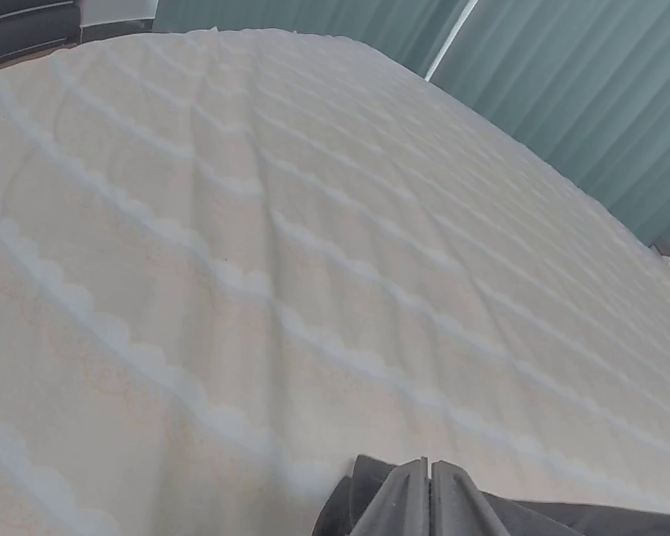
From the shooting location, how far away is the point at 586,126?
1.132m

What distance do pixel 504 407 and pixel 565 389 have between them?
9.4 cm

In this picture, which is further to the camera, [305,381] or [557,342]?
[557,342]

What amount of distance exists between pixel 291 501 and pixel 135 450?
7.5 centimetres

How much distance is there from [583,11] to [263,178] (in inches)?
59.40

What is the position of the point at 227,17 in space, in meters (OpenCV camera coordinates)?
(-0.628, -1.292, 1.548)

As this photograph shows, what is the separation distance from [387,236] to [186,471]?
0.244 m

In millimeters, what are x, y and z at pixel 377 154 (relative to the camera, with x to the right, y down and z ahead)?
(51, -150, 431)

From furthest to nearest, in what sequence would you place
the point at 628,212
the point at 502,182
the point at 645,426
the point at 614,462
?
1. the point at 628,212
2. the point at 502,182
3. the point at 645,426
4. the point at 614,462

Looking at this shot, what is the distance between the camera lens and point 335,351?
20.7 cm

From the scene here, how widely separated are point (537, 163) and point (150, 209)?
1.030m

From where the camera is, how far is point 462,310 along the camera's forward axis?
27.5cm

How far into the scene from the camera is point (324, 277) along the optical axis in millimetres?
247

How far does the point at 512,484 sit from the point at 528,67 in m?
1.535

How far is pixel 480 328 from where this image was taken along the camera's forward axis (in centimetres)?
26.6

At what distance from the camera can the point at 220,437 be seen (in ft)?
0.495

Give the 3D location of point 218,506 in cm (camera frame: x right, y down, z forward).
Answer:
(-5.8, 10.2, 12.9)

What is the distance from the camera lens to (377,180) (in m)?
0.379

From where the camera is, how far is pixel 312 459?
0.513ft

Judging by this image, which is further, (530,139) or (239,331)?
(530,139)

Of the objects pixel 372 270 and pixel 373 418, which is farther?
pixel 372 270

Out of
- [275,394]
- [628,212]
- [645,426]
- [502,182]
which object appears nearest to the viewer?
[275,394]

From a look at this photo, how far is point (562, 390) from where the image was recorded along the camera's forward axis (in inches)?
9.61
